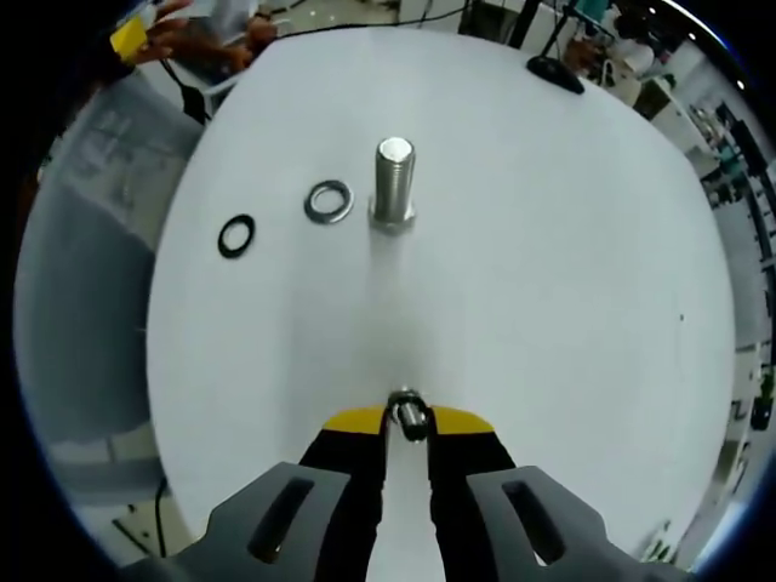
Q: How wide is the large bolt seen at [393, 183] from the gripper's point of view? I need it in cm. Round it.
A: roughly 2 centimetres
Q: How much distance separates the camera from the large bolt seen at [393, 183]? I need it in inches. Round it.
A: That's 5 inches.
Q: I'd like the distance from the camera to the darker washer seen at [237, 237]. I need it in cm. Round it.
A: It's roughly 16 centimetres from the lens.
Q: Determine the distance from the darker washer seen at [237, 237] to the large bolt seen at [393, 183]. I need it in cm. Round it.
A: Somewhere around 12 centimetres.
